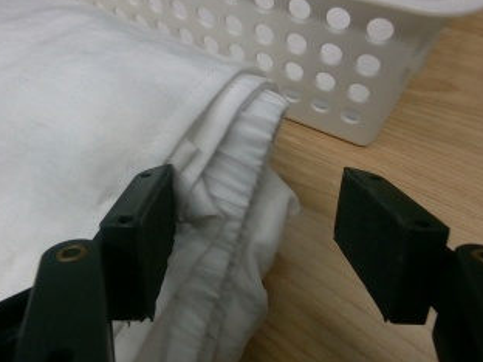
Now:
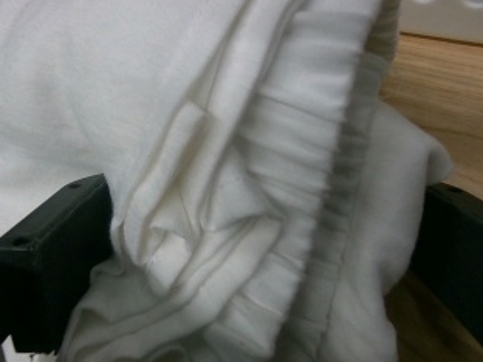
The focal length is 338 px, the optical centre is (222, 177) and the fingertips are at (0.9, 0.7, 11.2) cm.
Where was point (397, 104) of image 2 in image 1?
[273, 164]
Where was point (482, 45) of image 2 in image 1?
[325, 133]
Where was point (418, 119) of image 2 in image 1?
[286, 177]
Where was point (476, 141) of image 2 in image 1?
[317, 194]
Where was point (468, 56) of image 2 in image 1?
[316, 138]
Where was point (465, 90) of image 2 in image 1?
[314, 160]
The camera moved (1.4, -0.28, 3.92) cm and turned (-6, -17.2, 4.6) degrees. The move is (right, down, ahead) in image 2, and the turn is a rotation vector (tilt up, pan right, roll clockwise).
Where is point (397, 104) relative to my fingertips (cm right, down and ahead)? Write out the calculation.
In image 1: (273, 164)
Lens distortion: small, but there's too little parallax to triangulate reliably
Estimated depth ≈ 11.7 cm
Right of the camera = (x - centre x) × depth / focal length = (397 - 222) × 11.7 / 338 = 6.1 cm
Down from the camera = (y - centre y) × depth / focal length = (104 - 177) × 11.7 / 338 = -2.5 cm
Offset = (right, down, depth) - fingertips = (6.1, -2.5, 11.7) - (0.9, 0.7, 11.2) = (5.2, -3.2, 0.5) cm
Would closing now pinch that exact spot? no
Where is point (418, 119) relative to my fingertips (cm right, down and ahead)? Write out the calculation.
In image 1: (286, 177)
Lens distortion: small, but there's too little parallax to triangulate reliably
Estimated depth ≈ 11.2 cm
Right of the camera = (x - centre x) × depth / focal length = (418 - 222) × 11.2 / 338 = 6.5 cm
Down from the camera = (y - centre y) × depth / focal length = (119 - 177) × 11.2 / 338 = -1.9 cm
Offset = (right, down, depth) - fingertips = (6.5, -1.9, 11.2) - (0.9, 0.7, 11.2) = (5.6, -2.6, 0.0) cm
Would closing now pinch that exact spot? no
